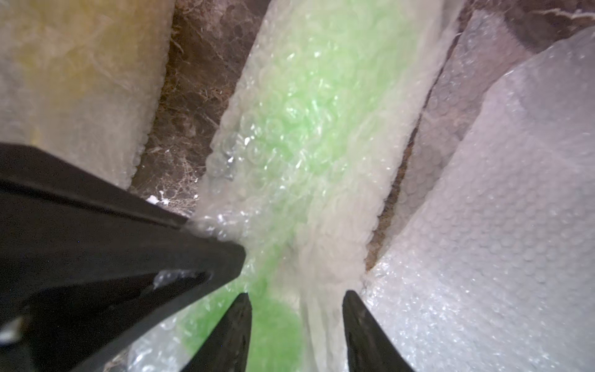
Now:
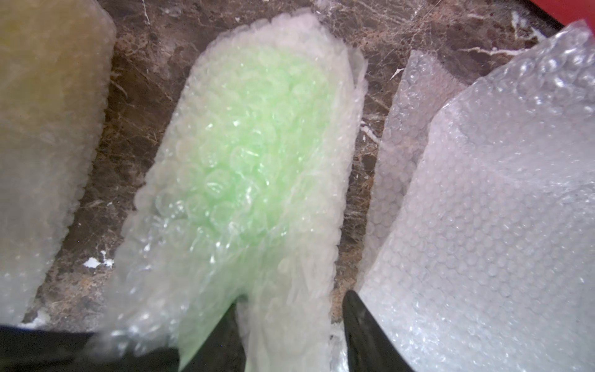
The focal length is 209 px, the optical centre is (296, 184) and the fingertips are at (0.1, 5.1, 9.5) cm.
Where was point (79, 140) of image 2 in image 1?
[147, 90]
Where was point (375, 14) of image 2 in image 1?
out of view
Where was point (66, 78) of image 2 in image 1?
[139, 32]
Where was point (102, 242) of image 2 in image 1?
[160, 183]
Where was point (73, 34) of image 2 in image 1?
out of view
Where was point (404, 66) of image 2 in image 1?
[463, 30]
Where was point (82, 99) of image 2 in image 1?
[150, 53]
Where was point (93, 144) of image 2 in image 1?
[156, 95]
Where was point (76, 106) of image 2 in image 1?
[145, 58]
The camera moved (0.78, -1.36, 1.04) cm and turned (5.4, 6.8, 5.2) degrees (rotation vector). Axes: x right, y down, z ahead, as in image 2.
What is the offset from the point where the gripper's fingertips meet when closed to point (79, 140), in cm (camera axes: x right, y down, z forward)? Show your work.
Same point in image 1: (147, 90)
Lens distortion: small
With the camera's turn undone = (147, 90) rotated by (-5.4, -6.8, -5.2) degrees = (105, 120)
Parallax in x = 105 - 79 = 26 px
Pixels from centre = 105 - 296 = -191 px
Depth = (focal length * move right - pixels from centre * move ahead) / parallax = (209 * 0.78 - (-191) * 1.04) / 26 = (163.02 - (-198.64)) / 26 = 361.66 / 26 = 13.9 cm
Right of the camera = (x - centre x) * depth / focal length = (79 - 296) * 13.9 / 209 = -14.4 cm
Down from the camera = (y - centre y) * depth / focal length = (140 - 184) * 13.9 / 209 = -2.9 cm
Offset = (right, down, depth) - fingertips = (-14.4, -2.9, 13.9) - (0.1, 5.1, 9.5) = (-14.5, -8.0, 4.4) cm
Between the fingers? no
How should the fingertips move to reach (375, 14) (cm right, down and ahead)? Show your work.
Same point in image 1: out of view, so can't triangulate
Estimated depth ~ 19.6 cm
Right of the camera ~ 7.5 cm
Down from the camera ~ -14.9 cm
Offset = (right, down, depth) - fingertips = (7.5, -14.9, 19.6) - (0.1, 5.1, 9.5) = (7.4, -20.0, 10.1) cm
Between the fingers? no
